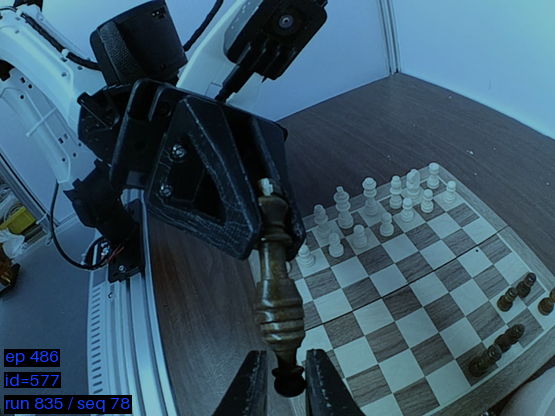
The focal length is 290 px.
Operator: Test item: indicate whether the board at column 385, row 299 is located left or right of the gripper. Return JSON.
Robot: {"estimate": "right"}
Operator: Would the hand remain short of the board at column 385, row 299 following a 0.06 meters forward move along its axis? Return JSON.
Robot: {"estimate": true}
